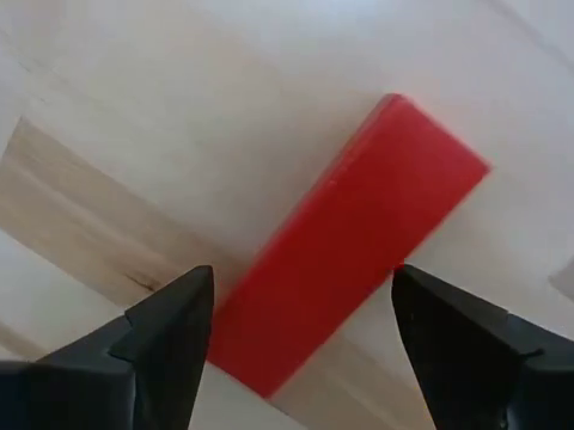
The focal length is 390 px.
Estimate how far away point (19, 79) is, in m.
0.107
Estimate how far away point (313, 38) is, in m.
0.096
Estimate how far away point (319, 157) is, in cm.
10.6
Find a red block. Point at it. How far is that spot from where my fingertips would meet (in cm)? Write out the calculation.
Where the fingertips would meet: pixel (304, 283), depth ~ 10.9 cm
Red block: pixel (273, 323), depth ~ 11.5 cm
Forward = object depth - fingertip depth = 11.5 - 10.9 = 0.6 cm
Right of the fingertips ~ -0.9 cm
Down from the fingertips ~ 1.3 cm
Total distance = sqrt(forward**2 + right**2 + down**2) = sqrt(0.6**2 + (-0.9)**2 + 1.3**2) = 1.7 cm
